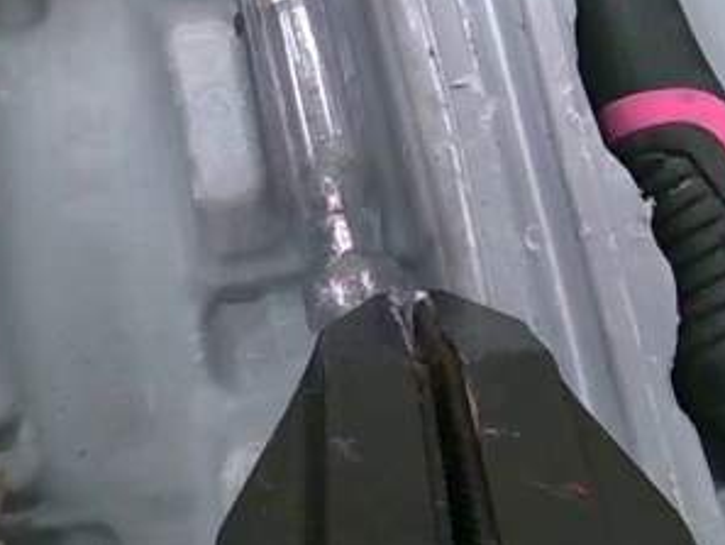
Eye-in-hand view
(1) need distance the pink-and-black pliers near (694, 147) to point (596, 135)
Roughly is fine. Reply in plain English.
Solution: Close to 0.01 m.
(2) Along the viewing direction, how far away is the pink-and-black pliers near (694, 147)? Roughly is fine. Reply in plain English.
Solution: About 0.11 m from the camera.
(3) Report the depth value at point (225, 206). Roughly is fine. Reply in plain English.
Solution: Close to 0.11 m.
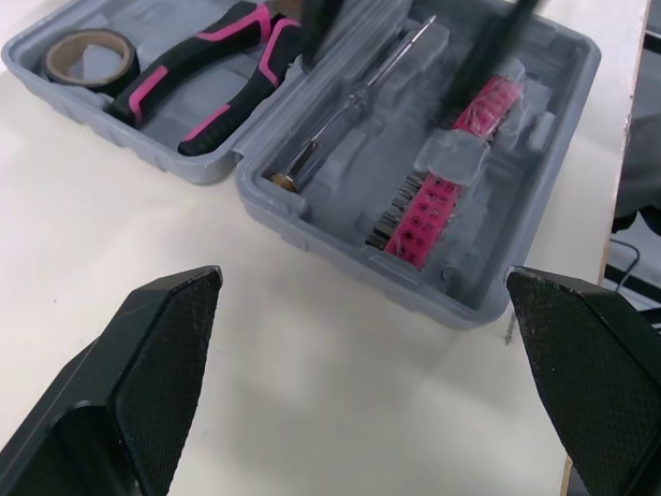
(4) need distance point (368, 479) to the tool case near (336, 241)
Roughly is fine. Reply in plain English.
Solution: Close to 0.08 m.
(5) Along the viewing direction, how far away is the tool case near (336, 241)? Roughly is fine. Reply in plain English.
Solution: About 0.16 m from the camera.
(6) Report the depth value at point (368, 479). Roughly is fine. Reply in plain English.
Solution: Close to 0.14 m.
